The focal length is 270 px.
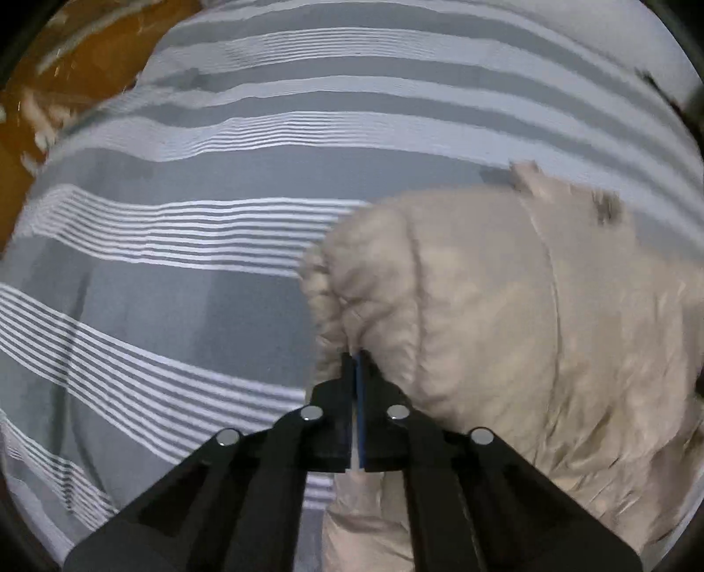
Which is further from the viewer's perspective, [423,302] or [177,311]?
[177,311]

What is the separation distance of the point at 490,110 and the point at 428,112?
0.117 m

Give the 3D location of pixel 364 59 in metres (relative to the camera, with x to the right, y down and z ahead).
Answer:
(0.027, -0.434, 0.375)

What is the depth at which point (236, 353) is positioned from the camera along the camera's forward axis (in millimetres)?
188

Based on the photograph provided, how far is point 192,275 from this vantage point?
0.218 m

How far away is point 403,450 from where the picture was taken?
0.069m

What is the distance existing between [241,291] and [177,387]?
0.099 m

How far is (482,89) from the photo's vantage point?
1.106 feet

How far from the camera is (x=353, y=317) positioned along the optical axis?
0.134 meters

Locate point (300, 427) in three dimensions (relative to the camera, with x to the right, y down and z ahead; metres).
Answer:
(-0.015, 0.042, 0.073)

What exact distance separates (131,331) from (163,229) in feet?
0.385

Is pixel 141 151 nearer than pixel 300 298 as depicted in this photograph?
No

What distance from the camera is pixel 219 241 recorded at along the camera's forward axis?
0.759ft

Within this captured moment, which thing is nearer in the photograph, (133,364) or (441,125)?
(133,364)

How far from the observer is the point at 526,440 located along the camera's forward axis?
0.356 ft

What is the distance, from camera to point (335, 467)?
0.067 meters

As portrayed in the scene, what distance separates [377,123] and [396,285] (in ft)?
0.878

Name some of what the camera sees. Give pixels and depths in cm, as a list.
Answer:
- grey-and-white striped sheet [185, 176]: 27.8 cm
